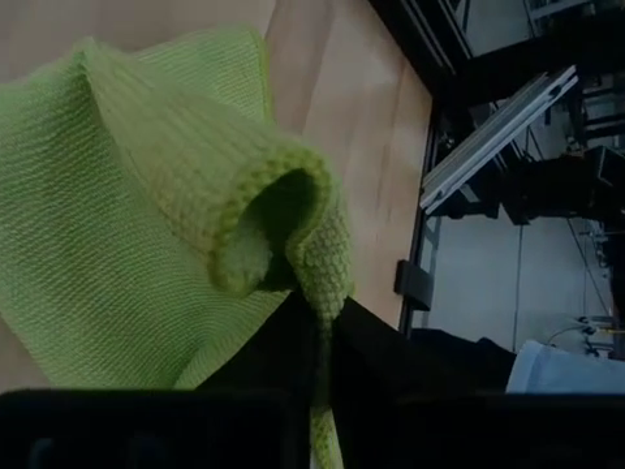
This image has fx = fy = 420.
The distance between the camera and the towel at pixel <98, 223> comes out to 14.8 centimeters.
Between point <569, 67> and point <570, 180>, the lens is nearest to point <569, 67>.
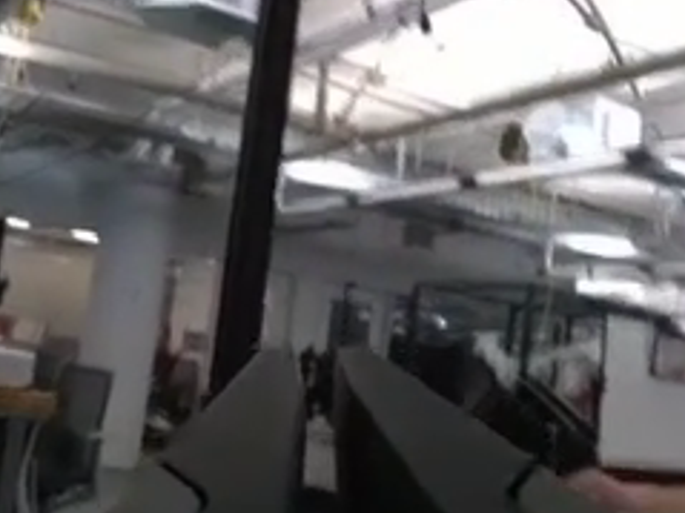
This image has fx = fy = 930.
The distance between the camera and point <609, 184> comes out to 510.6 centimeters.
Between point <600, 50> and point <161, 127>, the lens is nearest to point <600, 50>.
